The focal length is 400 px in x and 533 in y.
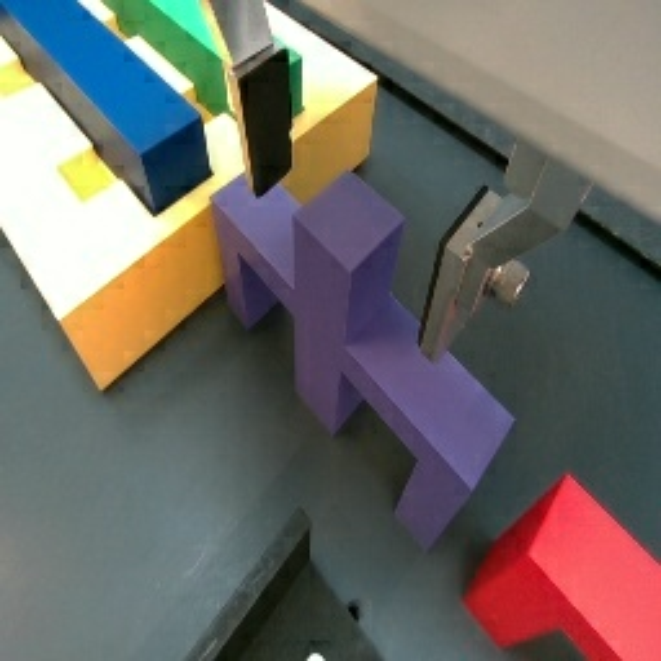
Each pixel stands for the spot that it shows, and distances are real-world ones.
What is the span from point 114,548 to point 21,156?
0.571 ft

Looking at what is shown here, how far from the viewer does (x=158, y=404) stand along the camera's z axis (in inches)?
8.75

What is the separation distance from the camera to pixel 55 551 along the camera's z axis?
0.19 metres

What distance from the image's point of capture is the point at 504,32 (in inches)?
2.37

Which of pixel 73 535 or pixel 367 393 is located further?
pixel 73 535

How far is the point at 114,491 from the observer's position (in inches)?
7.85

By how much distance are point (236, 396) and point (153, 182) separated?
0.312 feet

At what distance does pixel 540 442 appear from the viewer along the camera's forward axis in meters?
0.22

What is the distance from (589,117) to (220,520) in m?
0.19

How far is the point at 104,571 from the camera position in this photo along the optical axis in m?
0.18

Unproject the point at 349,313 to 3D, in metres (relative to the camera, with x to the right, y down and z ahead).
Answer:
(0.010, -0.005, 0.152)

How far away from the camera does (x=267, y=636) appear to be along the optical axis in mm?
170

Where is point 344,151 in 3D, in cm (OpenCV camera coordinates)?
(1.6, -9.8, 29.3)

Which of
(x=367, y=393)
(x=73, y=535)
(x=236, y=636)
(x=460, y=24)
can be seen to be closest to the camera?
(x=460, y=24)

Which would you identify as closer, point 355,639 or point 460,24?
point 460,24

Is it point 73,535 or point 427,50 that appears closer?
point 427,50

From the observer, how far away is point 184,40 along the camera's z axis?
0.832ft

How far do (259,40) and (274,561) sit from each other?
0.14m

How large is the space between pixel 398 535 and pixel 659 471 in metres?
0.15

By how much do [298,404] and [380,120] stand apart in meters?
0.22

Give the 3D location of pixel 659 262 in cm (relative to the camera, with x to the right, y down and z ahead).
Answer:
(23.5, -3.6, 27.9)

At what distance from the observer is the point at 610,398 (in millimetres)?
237

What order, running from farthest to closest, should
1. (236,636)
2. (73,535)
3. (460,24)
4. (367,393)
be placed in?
1. (73,535)
2. (367,393)
3. (236,636)
4. (460,24)
